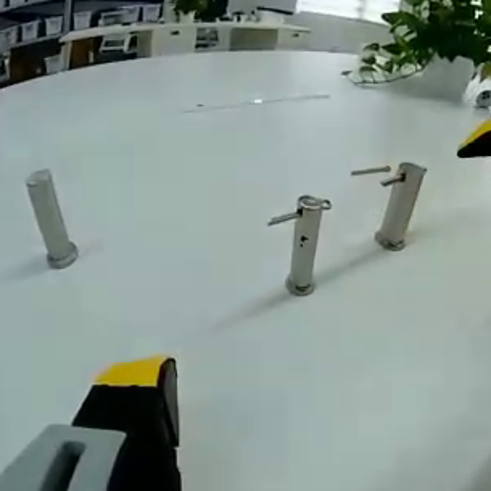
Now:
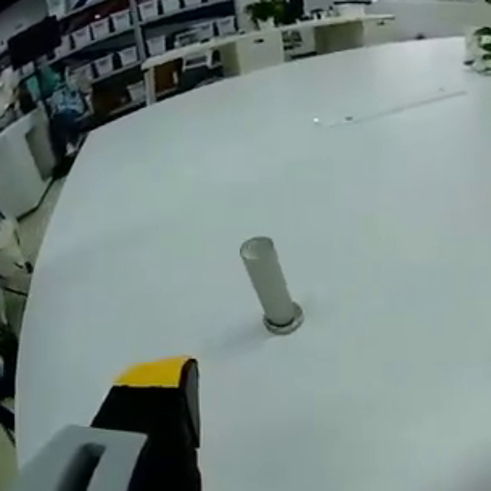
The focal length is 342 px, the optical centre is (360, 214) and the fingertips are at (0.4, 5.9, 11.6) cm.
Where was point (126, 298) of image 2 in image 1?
out of view
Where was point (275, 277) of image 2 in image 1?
[54, 215]
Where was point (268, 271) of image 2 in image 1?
[48, 208]
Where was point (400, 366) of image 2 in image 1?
[135, 309]
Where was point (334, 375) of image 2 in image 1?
[81, 308]
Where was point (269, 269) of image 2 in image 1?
[49, 206]
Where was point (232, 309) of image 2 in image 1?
[30, 247]
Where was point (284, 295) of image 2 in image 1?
[62, 233]
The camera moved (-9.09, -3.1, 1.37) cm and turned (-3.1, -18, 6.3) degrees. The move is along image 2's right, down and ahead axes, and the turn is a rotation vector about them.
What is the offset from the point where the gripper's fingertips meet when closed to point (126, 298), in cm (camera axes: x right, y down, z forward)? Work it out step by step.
In image 1: out of view, so can't triangulate
Estimated depth ~ 23.1 cm
Right of the camera ~ -19.7 cm
Down from the camera ~ 7.1 cm
Offset = (right, down, depth) - fingertips = (-19.7, 7.1, 23.1) - (0.4, 5.9, 11.6) = (-20.1, 1.2, 11.5) cm
Would the fingertips close on that exact spot? no
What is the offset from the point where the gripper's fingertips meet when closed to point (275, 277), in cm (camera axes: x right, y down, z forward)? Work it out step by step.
In image 1: (54, 215)
Lens distortion: too large to triangulate
Estimated depth ~ 18.5 cm
Right of the camera = (x - centre x) * depth / focal length = (275 - 360) * 18.5 / 342 = -4.6 cm
Down from the camera = (y - centre y) * depth / focal length = (277 - 214) * 18.5 / 342 = 3.4 cm
Offset = (right, down, depth) - fingertips = (-4.6, 3.4, 18.5) - (0.4, 5.9, 11.6) = (-5.0, -2.5, 6.9) cm
Would the fingertips close on that exact spot? no
